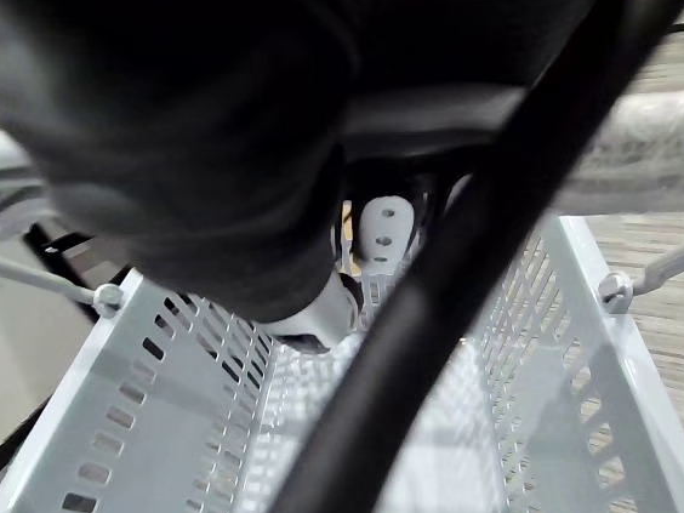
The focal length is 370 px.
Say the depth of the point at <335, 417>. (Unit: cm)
5.9
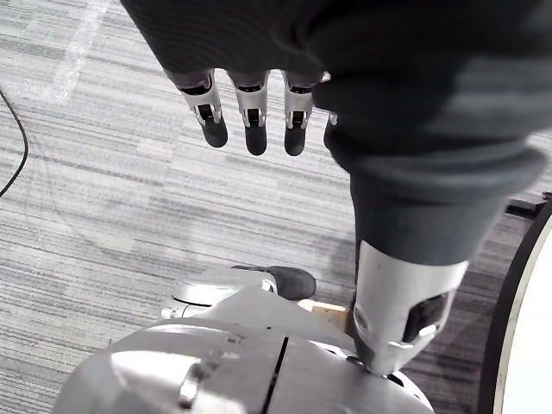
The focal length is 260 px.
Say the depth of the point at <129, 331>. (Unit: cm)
50.4
